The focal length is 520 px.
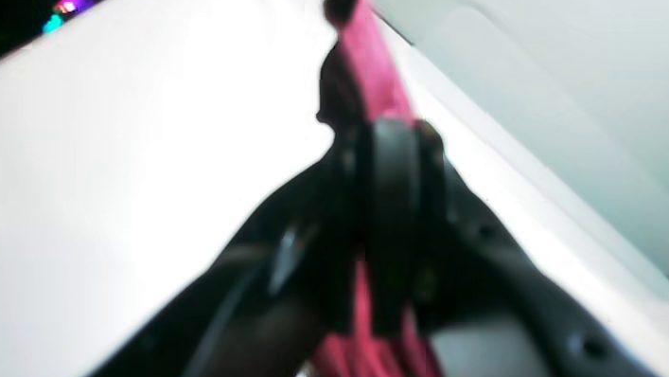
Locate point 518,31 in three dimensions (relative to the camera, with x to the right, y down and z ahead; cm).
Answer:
(23.4, -19.9, 63.5)

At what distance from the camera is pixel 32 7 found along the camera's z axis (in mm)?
767

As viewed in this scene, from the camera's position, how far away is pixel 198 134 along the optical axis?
44.2 centimetres

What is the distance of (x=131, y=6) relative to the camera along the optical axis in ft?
1.570

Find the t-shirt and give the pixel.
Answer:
(366, 61)

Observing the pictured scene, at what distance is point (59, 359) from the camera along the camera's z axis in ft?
1.007

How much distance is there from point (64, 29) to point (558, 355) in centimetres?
46.3

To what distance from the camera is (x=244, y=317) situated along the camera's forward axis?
0.236ft

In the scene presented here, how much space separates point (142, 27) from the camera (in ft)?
1.551

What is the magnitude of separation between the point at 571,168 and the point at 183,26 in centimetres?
55.1

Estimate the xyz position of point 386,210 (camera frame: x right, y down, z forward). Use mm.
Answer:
(10, 4, 96)

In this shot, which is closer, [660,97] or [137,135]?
[137,135]

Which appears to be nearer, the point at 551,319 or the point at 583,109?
the point at 551,319

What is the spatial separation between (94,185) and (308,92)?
0.244m

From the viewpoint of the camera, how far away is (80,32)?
0.434 meters

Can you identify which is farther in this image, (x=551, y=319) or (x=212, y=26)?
(x=212, y=26)

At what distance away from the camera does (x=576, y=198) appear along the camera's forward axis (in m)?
0.738

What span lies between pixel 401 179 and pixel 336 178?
0.042 ft
